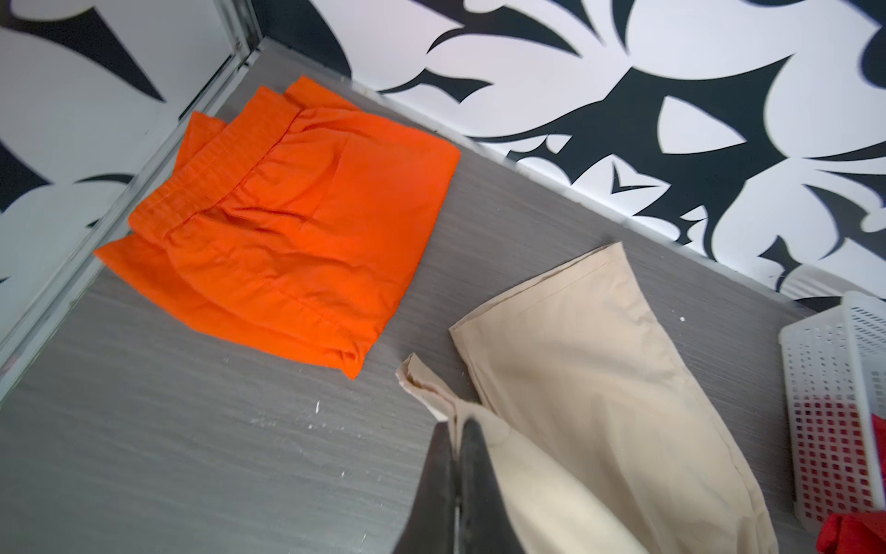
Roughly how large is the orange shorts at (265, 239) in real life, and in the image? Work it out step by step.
True size ~ 30.2 cm
Edges: (221, 337), (332, 93)
Size in pixels = sqrt((332 - 221)**2 + (337 - 93)**2) = 268 px
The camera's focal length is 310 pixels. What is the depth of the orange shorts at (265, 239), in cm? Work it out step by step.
Depth = focal length * true size / size in pixels = 310 * 30.2 / 268 = 34.9 cm
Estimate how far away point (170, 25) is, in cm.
35.6
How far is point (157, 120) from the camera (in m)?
0.382
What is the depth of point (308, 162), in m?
0.362
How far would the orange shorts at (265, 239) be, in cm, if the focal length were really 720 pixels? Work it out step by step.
Depth = focal length * true size / size in pixels = 720 * 30.2 / 268 = 81.1 cm
